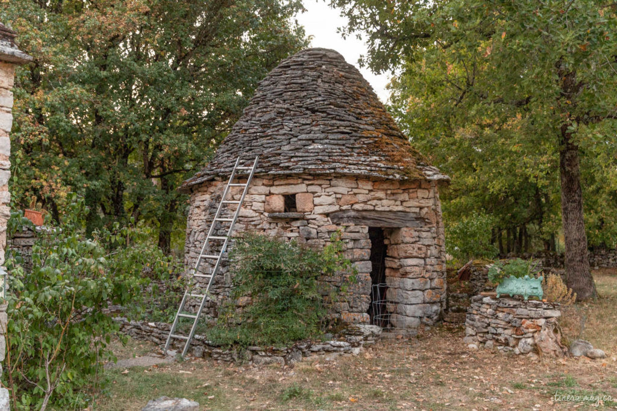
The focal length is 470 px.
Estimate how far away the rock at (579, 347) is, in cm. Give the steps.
Endpoints: (569, 347), (593, 347)
Real span ≈ 33.3 cm
Apparent span = 593 - 569 = 24 px
Distance = focal length × real span / apparent span = 470 × 33.3 / 24 = 652.1 cm
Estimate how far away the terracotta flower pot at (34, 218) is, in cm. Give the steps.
Endpoints: (23, 216), (44, 216)
Real span ≈ 27.0 cm
Apparent span = 44 - 23 = 21 px
Distance = focal length × real span / apparent span = 470 × 27.0 / 21 = 604.3 cm
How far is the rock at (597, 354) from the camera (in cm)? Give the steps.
Endpoints: (585, 354), (606, 355)
Real span ≈ 27.6 cm
Apparent span = √((606 - 585)² + (355 - 354)²) = 21 px
Distance = focal length × real span / apparent span = 470 × 27.6 / 21 = 617.7 cm
